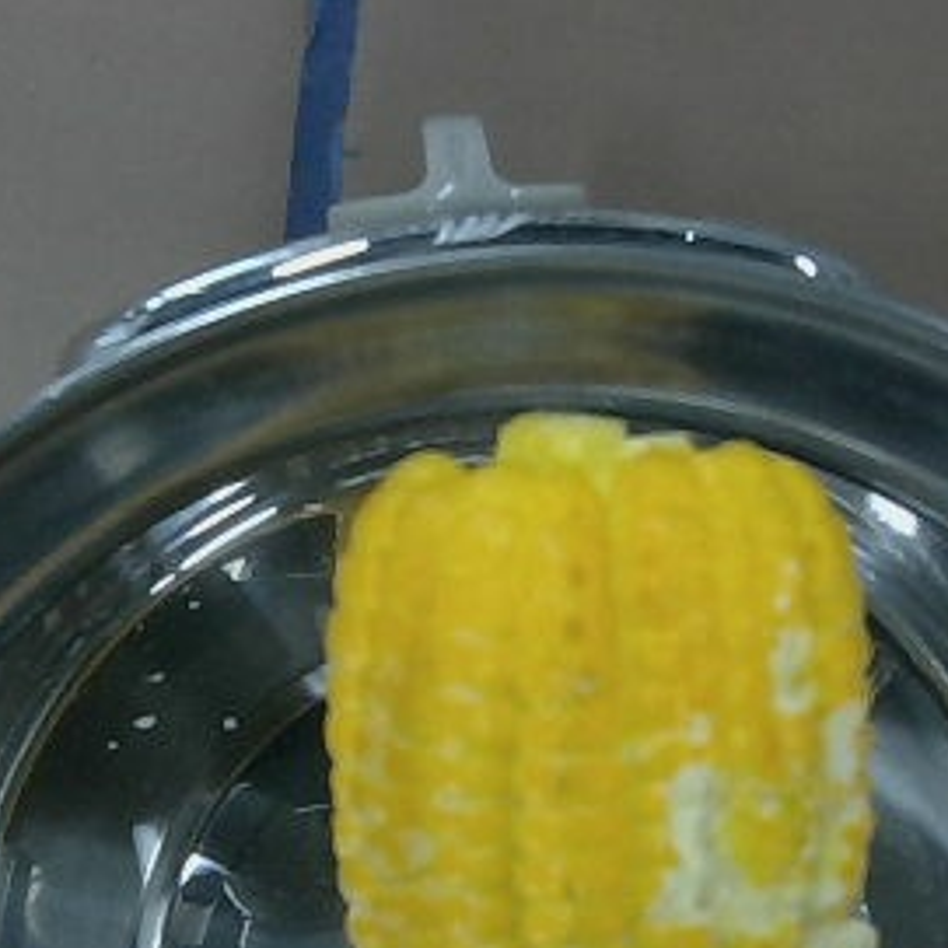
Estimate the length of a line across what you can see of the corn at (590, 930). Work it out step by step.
Actual span ≈ 4.9 cm
Endpoints: (352, 936), (866, 925)
Span in pixels = √((866 - 352)² + (936 - 925)²) = 514 px
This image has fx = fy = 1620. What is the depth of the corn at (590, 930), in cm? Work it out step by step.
Depth = focal length · actual span / span in pixels = 1620 · 4.9 / 514 = 15.4 cm
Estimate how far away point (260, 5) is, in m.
0.32
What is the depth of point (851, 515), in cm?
23.2
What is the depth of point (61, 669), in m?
0.24
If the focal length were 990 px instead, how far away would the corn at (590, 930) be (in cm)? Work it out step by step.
Depth = focal length · actual span / span in pixels = 990 · 4.9 / 514 = 9.4 cm
